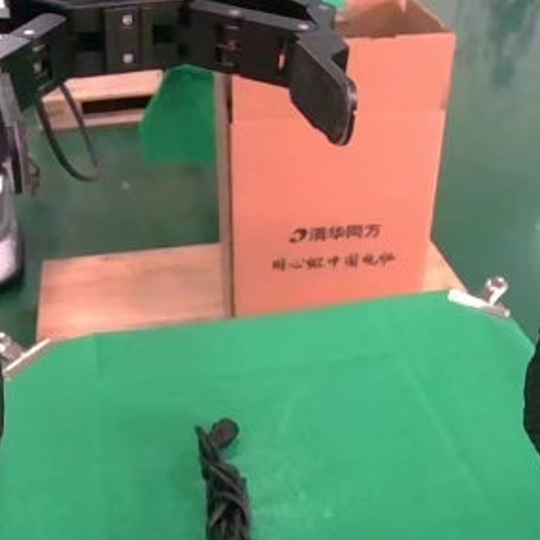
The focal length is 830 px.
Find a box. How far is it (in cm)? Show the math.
Location: (325, 202)
Opposite edges: (219, 156), (440, 150)
Size in pixels = √((440 - 219)² + (156 - 150)²) = 221 px
Physical size ≈ 38.9 cm
Distance = focal length × physical size / size in pixels = 830 × 38.9 / 221 = 146.1 cm
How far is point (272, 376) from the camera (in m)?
0.878
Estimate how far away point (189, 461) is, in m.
0.781
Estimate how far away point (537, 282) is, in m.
2.024
